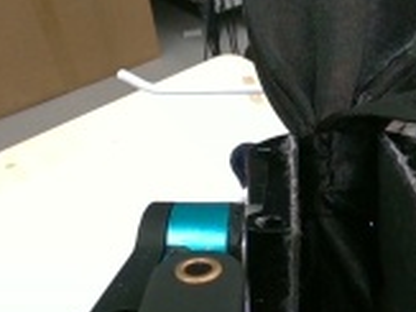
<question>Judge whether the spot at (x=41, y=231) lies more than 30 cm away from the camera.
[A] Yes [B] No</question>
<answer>A</answer>
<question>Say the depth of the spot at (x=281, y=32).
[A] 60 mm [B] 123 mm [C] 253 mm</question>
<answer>B</answer>
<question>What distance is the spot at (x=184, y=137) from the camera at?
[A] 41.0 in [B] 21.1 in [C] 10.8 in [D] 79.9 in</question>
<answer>B</answer>
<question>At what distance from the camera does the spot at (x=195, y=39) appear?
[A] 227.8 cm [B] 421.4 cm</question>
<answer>A</answer>
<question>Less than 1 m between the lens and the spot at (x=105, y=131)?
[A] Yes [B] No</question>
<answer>A</answer>
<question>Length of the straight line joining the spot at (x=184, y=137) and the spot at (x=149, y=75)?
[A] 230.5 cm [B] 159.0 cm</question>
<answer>B</answer>
